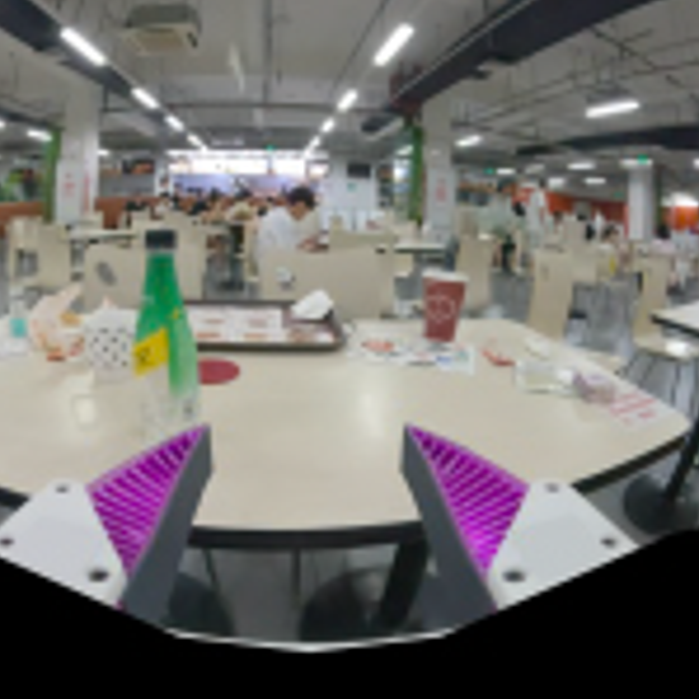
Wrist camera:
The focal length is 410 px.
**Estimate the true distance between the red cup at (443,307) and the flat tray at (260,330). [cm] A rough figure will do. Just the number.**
34

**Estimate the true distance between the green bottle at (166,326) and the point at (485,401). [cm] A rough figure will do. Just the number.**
40

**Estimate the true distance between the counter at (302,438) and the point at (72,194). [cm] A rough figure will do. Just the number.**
652

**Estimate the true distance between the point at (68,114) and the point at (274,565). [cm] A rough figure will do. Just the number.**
700

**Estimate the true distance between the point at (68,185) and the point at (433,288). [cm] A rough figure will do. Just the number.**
647

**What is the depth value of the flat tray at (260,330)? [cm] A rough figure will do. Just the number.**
75

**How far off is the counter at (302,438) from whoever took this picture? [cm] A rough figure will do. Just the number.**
43

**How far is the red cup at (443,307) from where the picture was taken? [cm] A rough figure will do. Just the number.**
75

